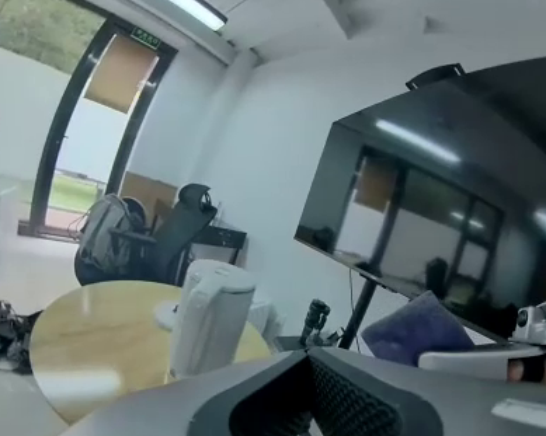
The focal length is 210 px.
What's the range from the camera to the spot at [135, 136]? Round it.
230 centimetres

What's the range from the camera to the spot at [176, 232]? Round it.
133 centimetres

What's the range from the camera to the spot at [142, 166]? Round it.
225 centimetres

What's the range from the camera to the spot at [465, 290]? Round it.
34 centimetres

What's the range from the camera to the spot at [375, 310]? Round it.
95 centimetres

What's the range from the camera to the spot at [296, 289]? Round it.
133 centimetres

